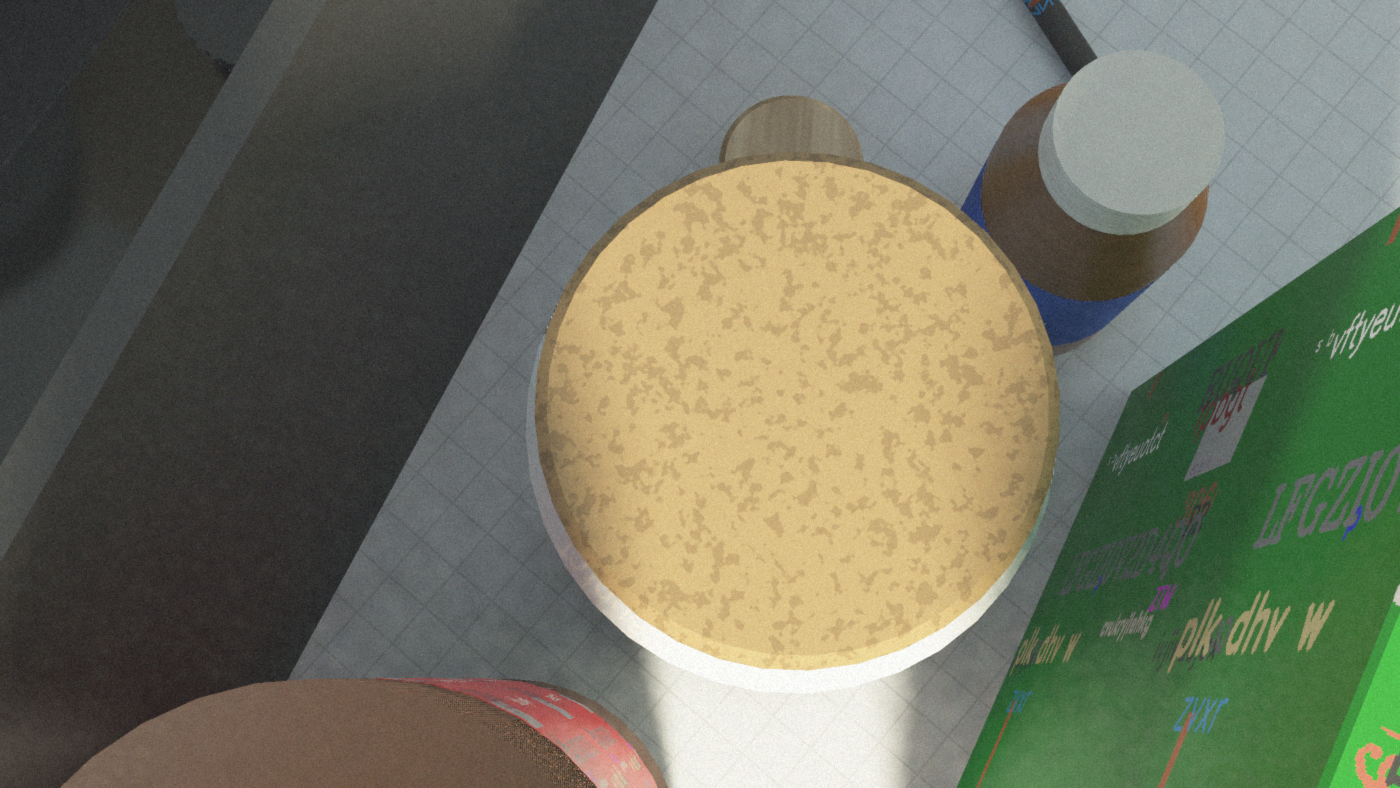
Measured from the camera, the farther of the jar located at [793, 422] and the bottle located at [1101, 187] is the bottle.
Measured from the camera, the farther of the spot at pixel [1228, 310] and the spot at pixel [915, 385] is the spot at pixel [1228, 310].
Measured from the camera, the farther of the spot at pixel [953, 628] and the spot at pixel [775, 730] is the spot at pixel [775, 730].
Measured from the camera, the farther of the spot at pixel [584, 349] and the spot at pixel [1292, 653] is the spot at pixel [584, 349].
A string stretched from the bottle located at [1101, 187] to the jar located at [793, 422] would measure 8.5 cm.
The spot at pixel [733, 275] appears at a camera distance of 23.8 cm.
